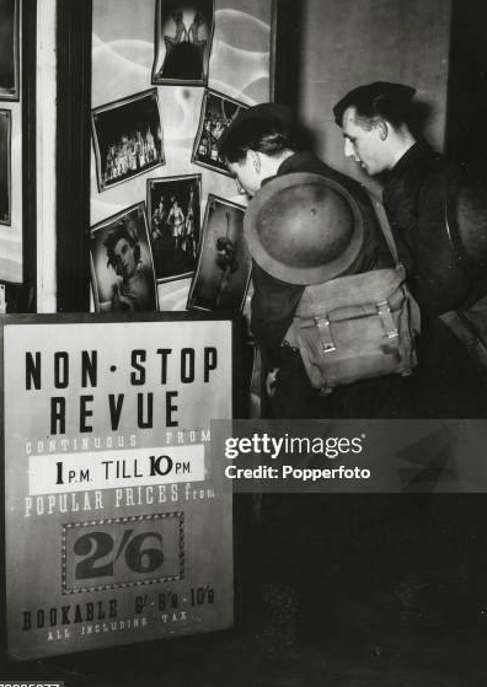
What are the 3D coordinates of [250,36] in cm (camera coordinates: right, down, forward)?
(2, -96, 254)

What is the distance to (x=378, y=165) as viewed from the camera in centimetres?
261

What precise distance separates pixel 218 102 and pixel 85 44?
0.43m

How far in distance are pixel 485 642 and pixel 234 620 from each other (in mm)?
786

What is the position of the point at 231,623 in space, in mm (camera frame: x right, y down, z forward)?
(-36, 862, 2540)

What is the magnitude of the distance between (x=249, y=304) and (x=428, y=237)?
1.99ft

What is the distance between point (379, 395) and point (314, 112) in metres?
0.92

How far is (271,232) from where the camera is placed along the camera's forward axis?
2539 millimetres

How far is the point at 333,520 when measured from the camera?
264 centimetres

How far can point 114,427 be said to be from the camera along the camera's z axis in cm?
244

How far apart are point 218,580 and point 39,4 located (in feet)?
5.83

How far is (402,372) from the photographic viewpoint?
257 cm

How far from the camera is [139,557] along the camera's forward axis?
2.44 metres

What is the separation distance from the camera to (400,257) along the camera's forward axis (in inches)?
101

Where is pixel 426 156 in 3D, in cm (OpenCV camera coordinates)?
(58, -59, 258)

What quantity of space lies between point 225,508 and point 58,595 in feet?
1.79

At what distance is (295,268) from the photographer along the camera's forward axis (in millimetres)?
2540

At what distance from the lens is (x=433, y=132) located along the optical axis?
102 inches
